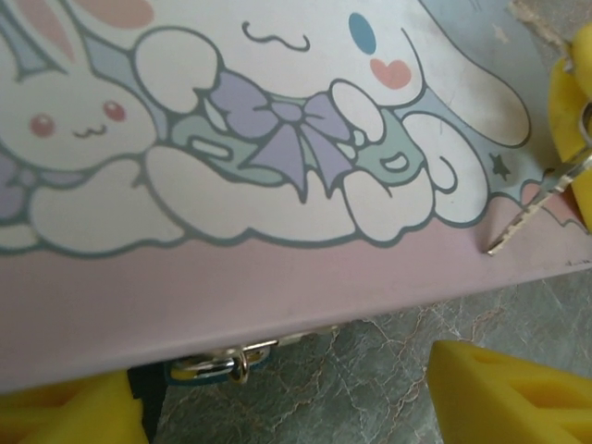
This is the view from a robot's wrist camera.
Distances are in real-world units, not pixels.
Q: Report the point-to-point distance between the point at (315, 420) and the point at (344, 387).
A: about 0.6 inches
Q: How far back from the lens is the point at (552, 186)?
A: about 2.6 inches
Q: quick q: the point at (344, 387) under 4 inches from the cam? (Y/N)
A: N
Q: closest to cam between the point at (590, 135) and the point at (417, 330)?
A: the point at (590, 135)
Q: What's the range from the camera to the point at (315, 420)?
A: about 4.5 inches
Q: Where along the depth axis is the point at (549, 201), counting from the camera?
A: about 3.0 inches
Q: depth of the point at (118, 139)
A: about 1.4 inches
